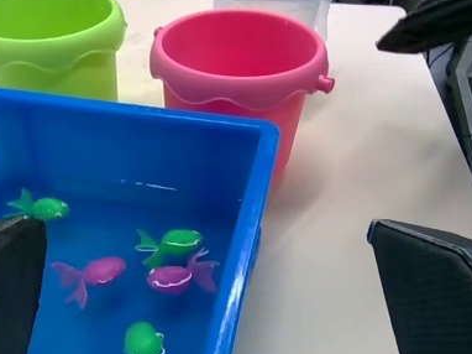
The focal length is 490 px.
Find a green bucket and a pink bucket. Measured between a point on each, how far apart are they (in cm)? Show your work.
Green bucket: pixel (54, 47), depth ≈ 33.9 cm
Pink bucket: pixel (225, 61), depth ≈ 38.3 cm
Gap in the image plane ≈ 12.4 cm
Depth gap = 38.3 - 33.9 = 4.4 cm
Straight-line distance = √(gap in the image plane² + depth gap²) = √(12.4² + 4.4²) = 13.2 cm
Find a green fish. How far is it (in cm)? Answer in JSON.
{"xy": [178, 243], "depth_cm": 28.3}
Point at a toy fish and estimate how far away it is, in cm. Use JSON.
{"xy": [101, 271], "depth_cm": 27.3}
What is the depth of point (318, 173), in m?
0.387
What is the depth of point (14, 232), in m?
0.080
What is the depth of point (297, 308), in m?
0.287
